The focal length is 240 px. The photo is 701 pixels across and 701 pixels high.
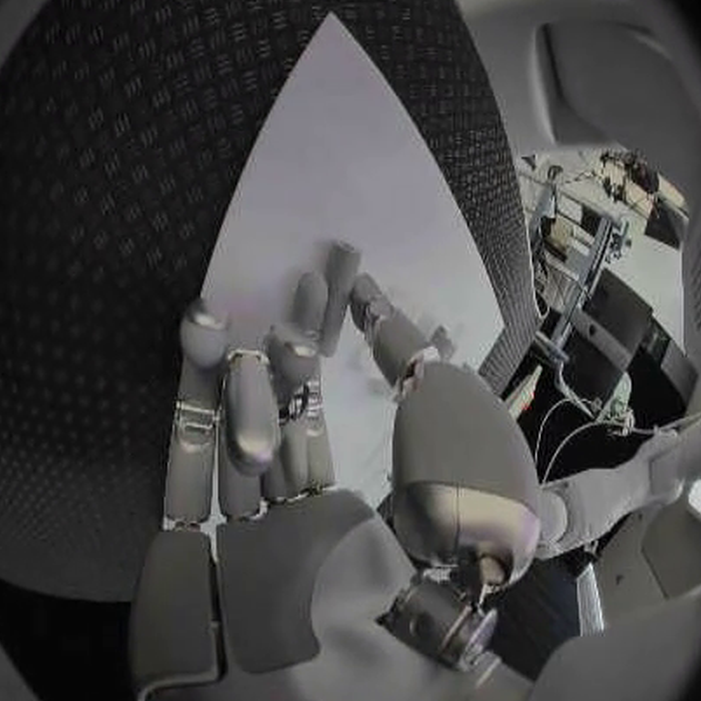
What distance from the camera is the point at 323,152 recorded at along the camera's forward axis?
0.293ft

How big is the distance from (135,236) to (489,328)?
1.188 ft

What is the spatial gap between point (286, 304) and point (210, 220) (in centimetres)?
5.0

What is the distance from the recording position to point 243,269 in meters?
0.10

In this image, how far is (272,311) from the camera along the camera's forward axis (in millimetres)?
113

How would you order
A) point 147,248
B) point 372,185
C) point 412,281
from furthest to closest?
point 412,281, point 372,185, point 147,248

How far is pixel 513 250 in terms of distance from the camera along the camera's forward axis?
246 millimetres

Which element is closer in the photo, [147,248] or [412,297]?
[147,248]

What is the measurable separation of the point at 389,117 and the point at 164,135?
102mm

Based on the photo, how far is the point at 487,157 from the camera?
0.15m

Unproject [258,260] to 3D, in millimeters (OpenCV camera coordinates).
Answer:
(-41, -33, 97)

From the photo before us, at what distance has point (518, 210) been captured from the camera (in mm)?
212

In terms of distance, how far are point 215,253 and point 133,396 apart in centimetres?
8.1

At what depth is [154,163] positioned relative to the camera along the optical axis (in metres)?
0.06

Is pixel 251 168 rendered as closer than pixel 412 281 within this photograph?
Yes

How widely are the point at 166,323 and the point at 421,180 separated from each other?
15.3 cm

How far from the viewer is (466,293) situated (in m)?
0.21

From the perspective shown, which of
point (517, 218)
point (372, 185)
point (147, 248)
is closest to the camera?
point (147, 248)

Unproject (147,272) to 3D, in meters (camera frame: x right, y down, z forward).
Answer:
(-0.087, -0.027, 0.074)

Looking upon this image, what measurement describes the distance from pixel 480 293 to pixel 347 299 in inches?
7.05

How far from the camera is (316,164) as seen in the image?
0.09m

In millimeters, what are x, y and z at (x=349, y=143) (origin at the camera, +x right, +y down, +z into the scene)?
(1, -77, 93)
